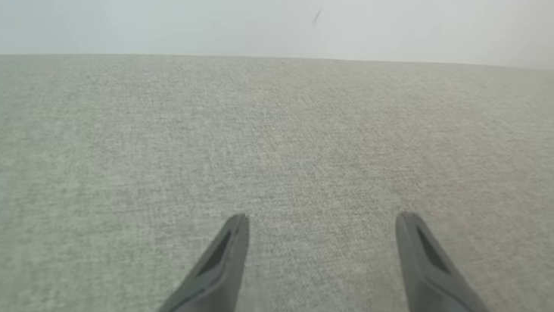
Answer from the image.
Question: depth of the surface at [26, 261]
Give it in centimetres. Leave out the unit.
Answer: 10.4

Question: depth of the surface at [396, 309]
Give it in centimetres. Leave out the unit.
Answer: 9.9

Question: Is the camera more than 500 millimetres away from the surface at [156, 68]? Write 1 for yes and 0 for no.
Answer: 0

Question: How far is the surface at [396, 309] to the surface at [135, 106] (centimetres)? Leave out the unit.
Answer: 15.1

